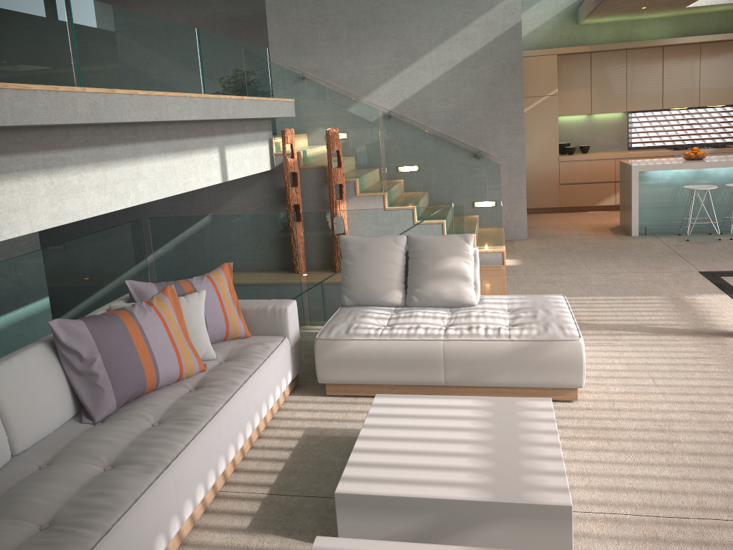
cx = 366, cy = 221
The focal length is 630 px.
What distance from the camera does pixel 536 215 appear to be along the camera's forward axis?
10.0m

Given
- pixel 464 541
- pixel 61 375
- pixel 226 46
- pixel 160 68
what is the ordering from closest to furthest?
pixel 464 541 < pixel 61 375 < pixel 160 68 < pixel 226 46

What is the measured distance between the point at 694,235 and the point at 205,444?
697cm

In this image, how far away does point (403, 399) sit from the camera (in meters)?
3.27

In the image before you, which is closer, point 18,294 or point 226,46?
point 18,294

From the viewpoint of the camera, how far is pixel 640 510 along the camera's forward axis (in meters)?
2.65

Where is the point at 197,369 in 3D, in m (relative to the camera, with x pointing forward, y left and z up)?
(3.37, 0.90, -0.78)

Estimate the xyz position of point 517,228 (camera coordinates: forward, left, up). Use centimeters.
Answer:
(829, -197, -8)

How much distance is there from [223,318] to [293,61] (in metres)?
5.41

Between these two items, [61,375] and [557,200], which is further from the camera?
[557,200]

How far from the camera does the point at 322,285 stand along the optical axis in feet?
17.3

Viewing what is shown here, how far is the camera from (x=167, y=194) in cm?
490

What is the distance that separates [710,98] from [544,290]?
5.73 metres

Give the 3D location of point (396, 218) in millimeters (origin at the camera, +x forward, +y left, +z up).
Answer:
(5049, -243, 25)

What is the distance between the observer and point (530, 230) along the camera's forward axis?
884 cm

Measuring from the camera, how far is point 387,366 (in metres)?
3.79

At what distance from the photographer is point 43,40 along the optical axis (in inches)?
137

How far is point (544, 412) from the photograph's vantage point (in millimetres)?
3038

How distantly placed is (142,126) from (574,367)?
11.0 ft

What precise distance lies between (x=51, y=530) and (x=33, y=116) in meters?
1.92

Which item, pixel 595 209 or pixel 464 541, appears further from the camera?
pixel 595 209

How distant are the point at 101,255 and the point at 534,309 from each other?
3.25 m

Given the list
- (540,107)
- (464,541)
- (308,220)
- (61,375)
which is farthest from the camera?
(540,107)
